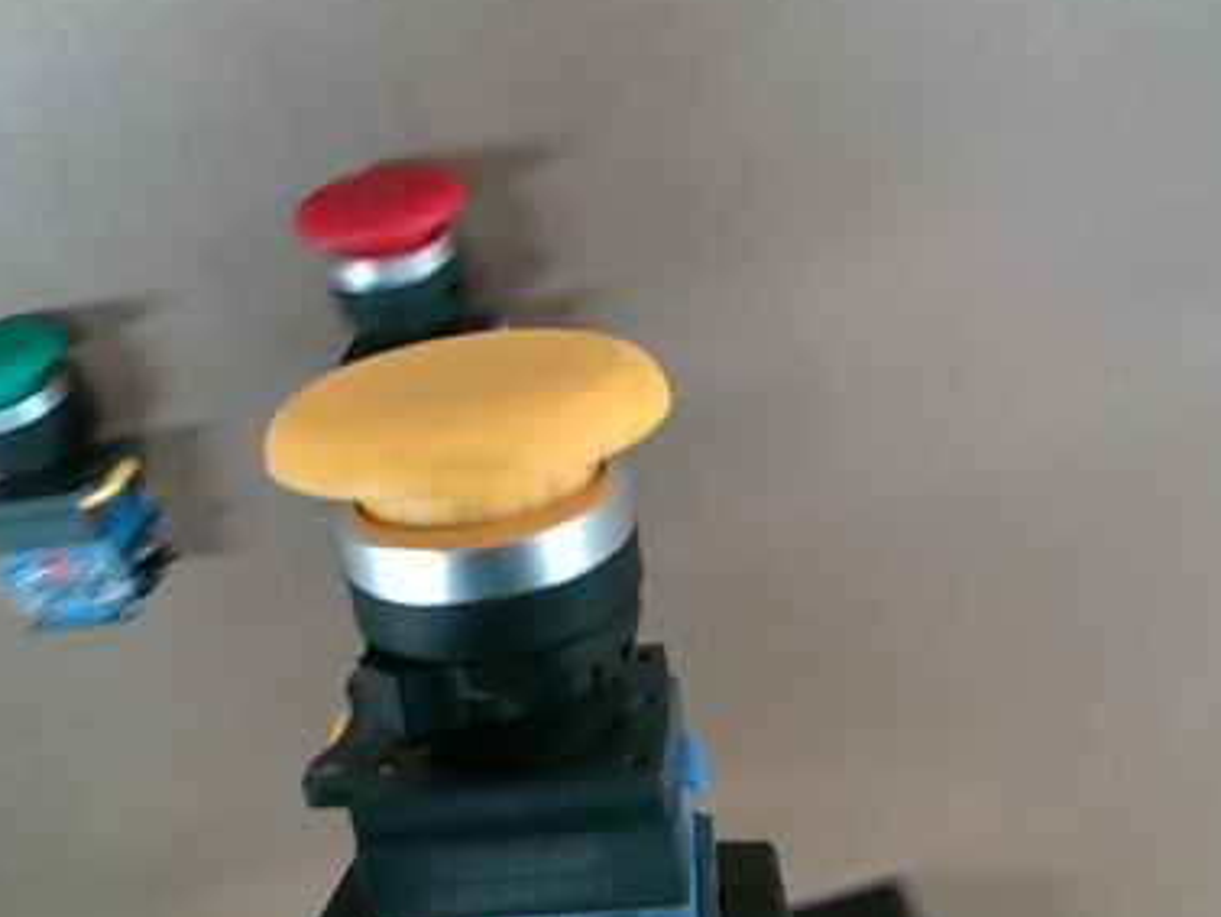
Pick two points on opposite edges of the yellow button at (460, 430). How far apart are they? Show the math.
Real size ≈ 3.9 cm
Edge pixels: (265, 455), (667, 405)
Apparent size = sqrt((667 - 265)^2 + (455 - 405)^2) = 405 px
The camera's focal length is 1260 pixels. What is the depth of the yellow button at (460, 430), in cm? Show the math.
Distance from the camera = focal length * real size / apparent size = 1260 * 3.9 / 405 = 12.1 cm
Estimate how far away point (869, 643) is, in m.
0.348
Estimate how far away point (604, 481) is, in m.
0.123
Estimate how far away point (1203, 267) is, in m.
0.289
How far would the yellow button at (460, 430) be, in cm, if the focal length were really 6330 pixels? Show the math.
Distance from the camera = focal length * real size / apparent size = 6330 * 3.9 / 405 = 61.0 cm
